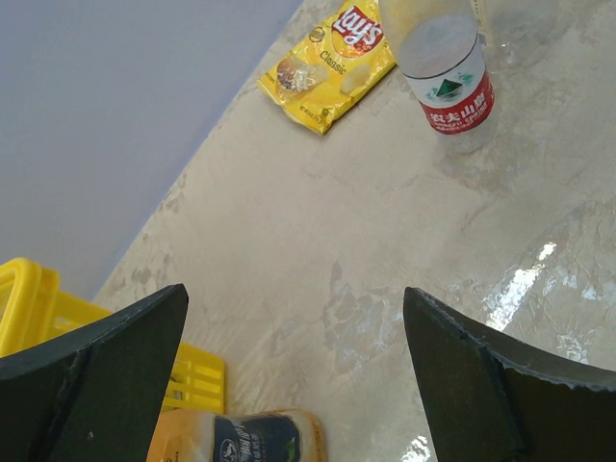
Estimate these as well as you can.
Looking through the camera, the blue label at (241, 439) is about 10.0 in away.
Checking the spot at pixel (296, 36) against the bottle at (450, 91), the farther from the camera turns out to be the spot at pixel (296, 36).
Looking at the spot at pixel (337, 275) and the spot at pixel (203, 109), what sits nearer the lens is the spot at pixel (337, 275).
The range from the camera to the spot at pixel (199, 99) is 24.5 in.
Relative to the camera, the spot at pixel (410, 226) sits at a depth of 15.3 in.
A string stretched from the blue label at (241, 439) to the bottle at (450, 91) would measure 12.2 in.
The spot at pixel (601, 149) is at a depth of 12.9 in.
